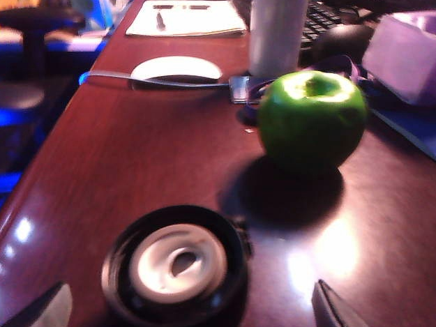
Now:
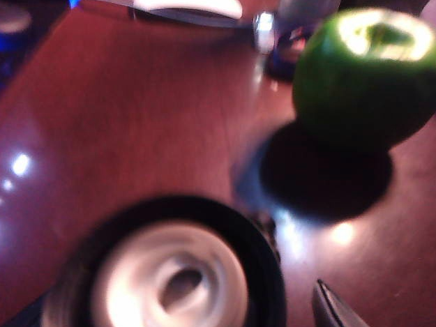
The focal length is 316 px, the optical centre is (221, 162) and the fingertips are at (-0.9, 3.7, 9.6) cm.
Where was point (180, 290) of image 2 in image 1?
[182, 264]
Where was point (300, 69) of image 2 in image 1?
[260, 117]
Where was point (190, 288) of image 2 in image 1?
[188, 263]
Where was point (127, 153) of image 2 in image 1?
[138, 191]
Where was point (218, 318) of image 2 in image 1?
[205, 277]
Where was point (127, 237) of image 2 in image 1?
[148, 235]
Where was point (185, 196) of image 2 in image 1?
[183, 205]
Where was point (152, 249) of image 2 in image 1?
[163, 240]
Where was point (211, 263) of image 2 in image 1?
[201, 247]
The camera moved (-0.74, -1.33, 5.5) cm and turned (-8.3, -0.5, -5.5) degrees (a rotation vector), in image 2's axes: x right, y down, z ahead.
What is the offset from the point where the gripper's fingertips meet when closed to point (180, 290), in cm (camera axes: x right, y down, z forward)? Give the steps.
In image 1: (182, 264)
Lens distortion: small
Corrected for the turn = (182, 264) rotated by (8.3, 0.5, 5.5) degrees = (179, 212)
Disparity in y = 212 − 290 = -78 px
Pixels from centre = 212 − 162 = 50 px
Depth = (focal length × move down − pixels from centre × move ahead) ÷ disparity = (316 × (-1.33) − 50 × 5.5) ÷ (-78) = (-420.28 − 275) ÷ (-78) = -695.28 ÷ (-78) = 8.9 cm
Right of the camera = (x − centre x) × depth ÷ focal length = (180 − 221) × 8.9 ÷ 316 = -1.2 cm
Down from the camera = (y − centre y) × depth ÷ focal length = (290 − 162) × 8.9 ÷ 316 = 3.6 cm
From the fingertips = (right, down, depth) − fingertips = (-1.2, 3.6, 8.9) − (-0.9, 3.7, 9.6) = (-0.3, -0.1, -0.7) cm
If I closed now, would that point be between the fingertips? yes
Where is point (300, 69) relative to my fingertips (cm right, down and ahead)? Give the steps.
In image 1: (260, 117)
Lens distortion: small
Corrected for the turn = (260, 117) rotated by (8.3, 0.5, 5.5) degrees = (271, 73)
Disparity in x = 271 − 300 = -29 px
Pixels from centre = 271 − 221 = 50 px
Depth = (focal length × move right − pixels from centre × move ahead) ÷ disparity = (316 × (-0.74) − 50 × 5.5) ÷ (-29) = (-233.84 − 275) ÷ (-29) = -508.84 ÷ (-29) = 17.5 cm
Right of the camera = (x − centre x) × depth ÷ focal length = (300 − 221) × 17.5 ÷ 316 = 4.4 cm
Down from the camera = (y − centre y) × depth ÷ focal length = (69 − 162) × 17.5 ÷ 316 = -5.2 cm
From the fingertips = (right, down, depth) − fingertips = (4.4, -5.2, 17.5) − (-0.9, 3.7, 9.6) = (5.3, -8.9, 7.9) cm
If I closed now, would that point be between the fingertips? no
